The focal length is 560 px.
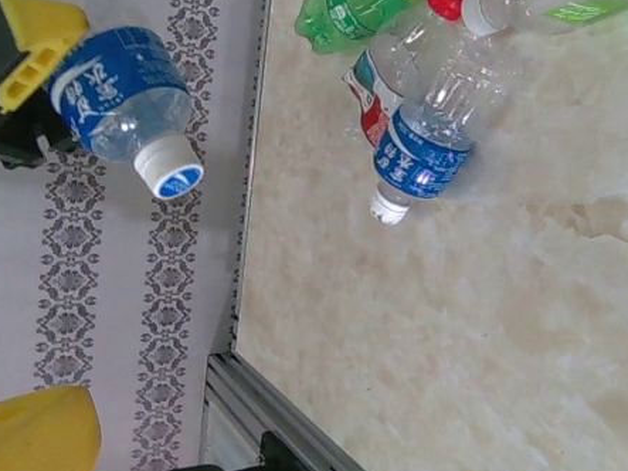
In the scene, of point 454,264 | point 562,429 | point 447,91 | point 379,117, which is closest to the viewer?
point 562,429

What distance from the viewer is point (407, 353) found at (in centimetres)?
48.6

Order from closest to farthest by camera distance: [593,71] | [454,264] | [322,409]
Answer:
[593,71] → [454,264] → [322,409]

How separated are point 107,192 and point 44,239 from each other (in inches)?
3.77

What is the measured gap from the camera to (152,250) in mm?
823

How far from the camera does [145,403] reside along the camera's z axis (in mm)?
866

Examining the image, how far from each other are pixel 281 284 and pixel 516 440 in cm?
36.6

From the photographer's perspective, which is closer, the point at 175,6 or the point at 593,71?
the point at 593,71

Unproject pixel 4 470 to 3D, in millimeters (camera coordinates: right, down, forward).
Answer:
(-40, 30, 77)

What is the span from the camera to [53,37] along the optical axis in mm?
290

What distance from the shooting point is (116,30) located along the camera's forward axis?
1.011 feet

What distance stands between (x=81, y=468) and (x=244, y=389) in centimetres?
70.7

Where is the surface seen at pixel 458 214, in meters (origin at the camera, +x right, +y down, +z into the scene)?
(0.115, -0.016, 0.433)

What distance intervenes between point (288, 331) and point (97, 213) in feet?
1.030

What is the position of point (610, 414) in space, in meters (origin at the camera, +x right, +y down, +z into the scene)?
(0.178, 0.108, 0.324)

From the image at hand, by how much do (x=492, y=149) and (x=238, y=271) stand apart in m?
0.521

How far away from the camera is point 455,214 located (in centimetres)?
43.6

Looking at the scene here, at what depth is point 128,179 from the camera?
30.96 inches

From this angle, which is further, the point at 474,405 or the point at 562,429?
the point at 474,405

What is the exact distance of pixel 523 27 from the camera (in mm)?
344

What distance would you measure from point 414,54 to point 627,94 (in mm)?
159

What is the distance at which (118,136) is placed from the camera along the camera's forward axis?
30.8cm

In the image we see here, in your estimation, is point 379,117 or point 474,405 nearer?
point 474,405
